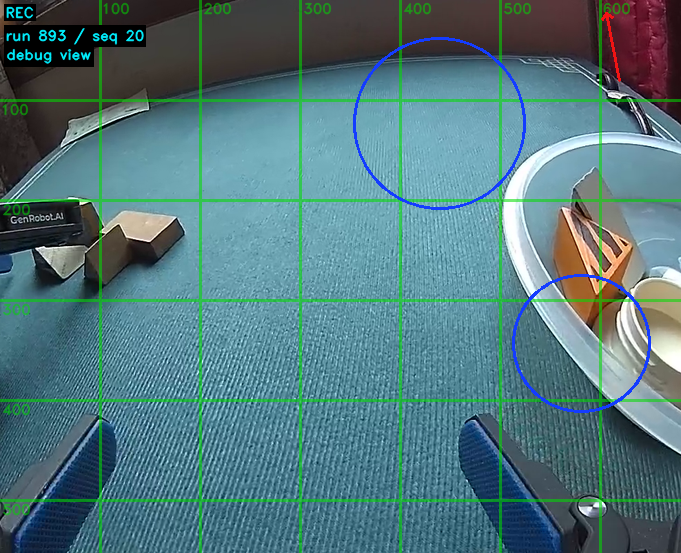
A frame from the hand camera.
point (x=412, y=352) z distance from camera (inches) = 7
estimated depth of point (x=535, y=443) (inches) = 5
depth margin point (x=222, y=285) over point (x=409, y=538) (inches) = 4
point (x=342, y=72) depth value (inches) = 20
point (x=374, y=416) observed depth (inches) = 6
